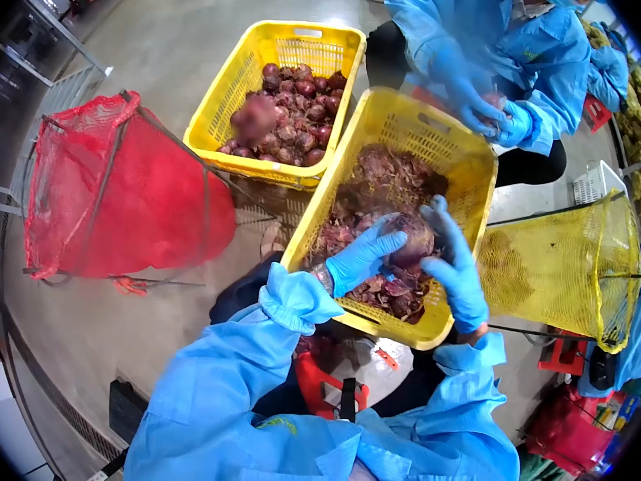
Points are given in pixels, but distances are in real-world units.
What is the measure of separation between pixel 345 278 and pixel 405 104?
52.3cm

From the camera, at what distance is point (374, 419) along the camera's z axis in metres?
0.378

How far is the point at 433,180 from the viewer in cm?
81.1

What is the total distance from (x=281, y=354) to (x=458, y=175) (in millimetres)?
778

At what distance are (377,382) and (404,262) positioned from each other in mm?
687

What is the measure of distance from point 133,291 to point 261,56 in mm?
922

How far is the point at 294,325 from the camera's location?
0.309 metres

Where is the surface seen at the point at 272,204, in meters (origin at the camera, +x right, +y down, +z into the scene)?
(-0.170, -0.128, 0.854)

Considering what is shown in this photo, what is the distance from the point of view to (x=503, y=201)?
830mm

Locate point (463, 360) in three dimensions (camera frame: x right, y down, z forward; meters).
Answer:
(0.200, 0.167, 0.270)

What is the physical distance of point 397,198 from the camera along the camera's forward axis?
0.823 m

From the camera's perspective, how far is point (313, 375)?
663mm

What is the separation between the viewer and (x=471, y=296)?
0.921ft

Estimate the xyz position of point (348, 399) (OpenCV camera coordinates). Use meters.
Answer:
(0.066, 0.352, 0.464)

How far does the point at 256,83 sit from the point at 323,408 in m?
1.107

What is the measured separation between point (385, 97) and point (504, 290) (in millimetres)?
596

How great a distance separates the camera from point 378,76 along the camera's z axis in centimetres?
55.4

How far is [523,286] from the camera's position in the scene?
0.412 meters
